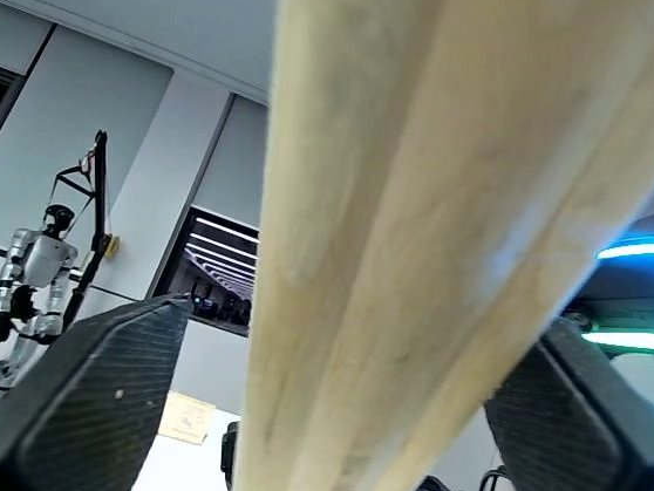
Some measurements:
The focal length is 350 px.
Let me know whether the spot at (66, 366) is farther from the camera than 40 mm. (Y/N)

Y

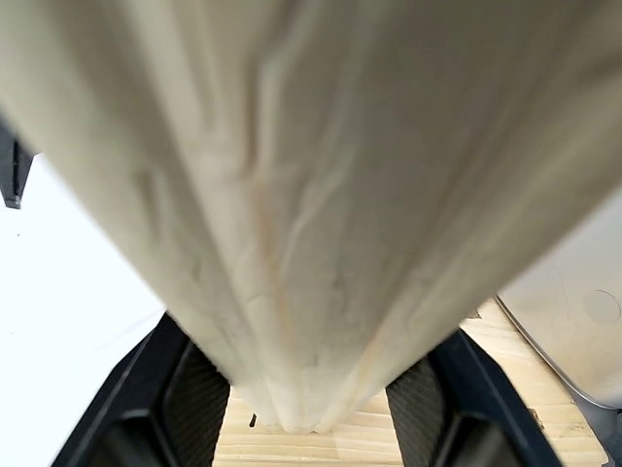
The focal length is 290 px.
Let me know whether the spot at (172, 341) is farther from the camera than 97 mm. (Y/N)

N

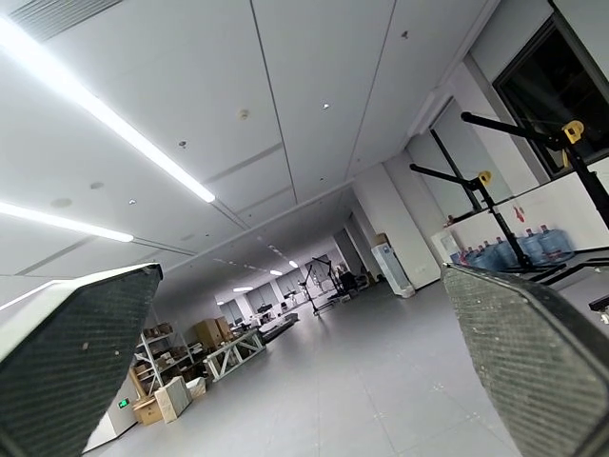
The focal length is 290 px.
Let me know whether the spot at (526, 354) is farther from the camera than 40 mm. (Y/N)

Y

